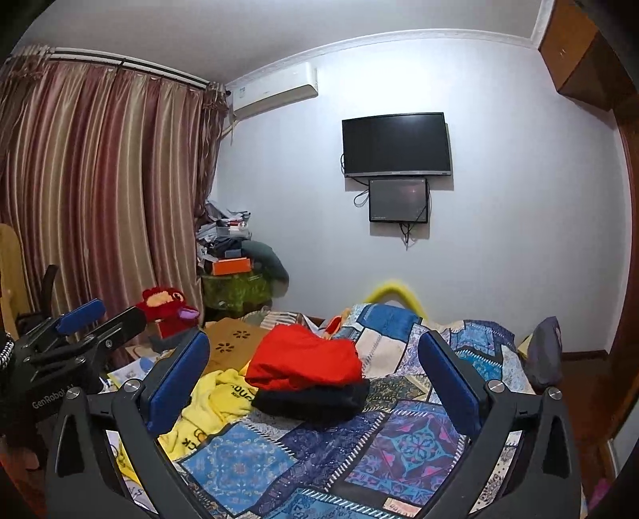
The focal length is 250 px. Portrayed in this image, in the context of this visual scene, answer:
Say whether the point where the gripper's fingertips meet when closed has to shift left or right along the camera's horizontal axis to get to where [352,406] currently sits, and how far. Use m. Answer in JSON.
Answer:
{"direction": "right", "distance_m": 0.085}

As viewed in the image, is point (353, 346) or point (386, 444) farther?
point (353, 346)

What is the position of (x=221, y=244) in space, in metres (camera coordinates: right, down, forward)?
(-0.656, -0.138, 1.700)

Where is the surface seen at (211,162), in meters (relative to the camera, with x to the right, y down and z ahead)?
(-0.920, -0.930, 1.985)

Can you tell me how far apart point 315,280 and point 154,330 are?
1197mm

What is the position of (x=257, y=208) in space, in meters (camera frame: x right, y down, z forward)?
(-0.459, -0.461, 2.002)

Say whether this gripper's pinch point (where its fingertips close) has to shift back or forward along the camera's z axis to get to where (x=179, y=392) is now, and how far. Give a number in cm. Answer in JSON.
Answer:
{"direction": "back", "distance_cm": 4.8}

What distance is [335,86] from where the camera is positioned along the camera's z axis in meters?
1.508

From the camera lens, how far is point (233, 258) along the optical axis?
163.1 cm

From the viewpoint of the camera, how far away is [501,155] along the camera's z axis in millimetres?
1097

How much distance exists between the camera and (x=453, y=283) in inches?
55.30

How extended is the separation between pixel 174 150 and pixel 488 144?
89.13 inches

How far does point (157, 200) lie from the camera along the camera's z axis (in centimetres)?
150.9

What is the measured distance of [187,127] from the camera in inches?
66.27

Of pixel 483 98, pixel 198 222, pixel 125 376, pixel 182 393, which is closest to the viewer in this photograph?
pixel 182 393

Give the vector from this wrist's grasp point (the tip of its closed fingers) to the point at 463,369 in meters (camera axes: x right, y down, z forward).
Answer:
(0.064, 0.009, -0.046)

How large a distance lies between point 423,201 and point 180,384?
4.993 feet

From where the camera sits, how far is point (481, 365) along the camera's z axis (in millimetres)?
578

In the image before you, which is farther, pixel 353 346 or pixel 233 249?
pixel 233 249

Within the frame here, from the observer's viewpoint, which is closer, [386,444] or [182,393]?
[182,393]

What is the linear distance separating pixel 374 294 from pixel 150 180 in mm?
1830

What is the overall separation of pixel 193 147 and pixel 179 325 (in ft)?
5.012

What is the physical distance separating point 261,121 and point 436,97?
142.7cm

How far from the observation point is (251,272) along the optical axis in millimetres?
1773

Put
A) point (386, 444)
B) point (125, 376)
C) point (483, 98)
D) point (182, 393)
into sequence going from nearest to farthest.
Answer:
point (182, 393) < point (386, 444) < point (125, 376) < point (483, 98)

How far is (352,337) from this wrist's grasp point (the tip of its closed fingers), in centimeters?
70.7

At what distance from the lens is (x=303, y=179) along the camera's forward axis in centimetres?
177.5
